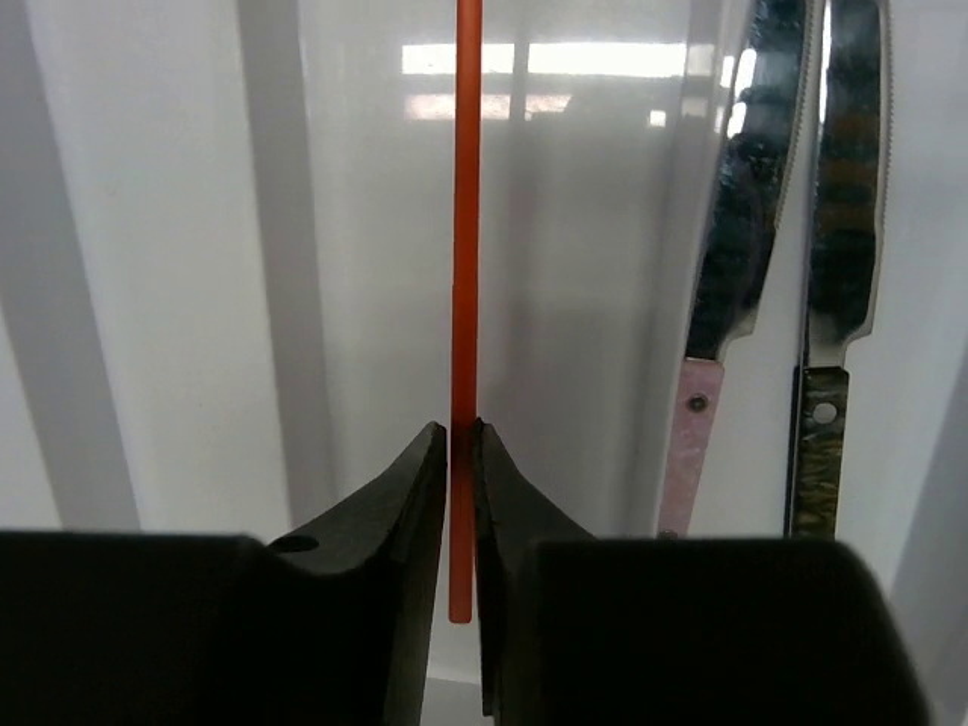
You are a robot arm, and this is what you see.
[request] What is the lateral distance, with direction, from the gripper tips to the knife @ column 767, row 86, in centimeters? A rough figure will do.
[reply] 7 centimeters to the right
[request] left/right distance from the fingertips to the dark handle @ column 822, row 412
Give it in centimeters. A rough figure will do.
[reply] 10 centimeters to the right
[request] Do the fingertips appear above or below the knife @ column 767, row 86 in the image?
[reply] below
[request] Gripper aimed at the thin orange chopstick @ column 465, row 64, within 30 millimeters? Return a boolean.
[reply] false
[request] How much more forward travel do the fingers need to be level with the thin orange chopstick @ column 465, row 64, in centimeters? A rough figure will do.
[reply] 4 centimeters
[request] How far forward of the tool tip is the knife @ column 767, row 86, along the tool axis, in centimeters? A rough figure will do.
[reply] 6 centimeters
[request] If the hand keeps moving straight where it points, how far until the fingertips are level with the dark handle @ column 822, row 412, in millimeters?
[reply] 15 millimeters
